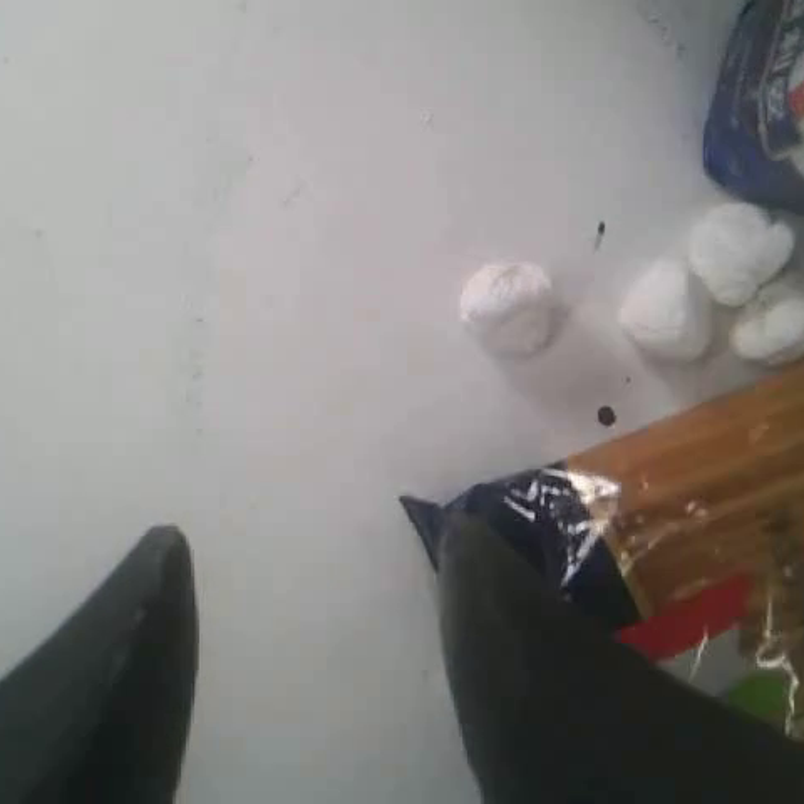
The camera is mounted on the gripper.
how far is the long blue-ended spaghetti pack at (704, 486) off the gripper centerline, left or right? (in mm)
Right: 84 mm
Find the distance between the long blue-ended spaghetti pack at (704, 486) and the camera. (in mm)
Approximately 175 mm
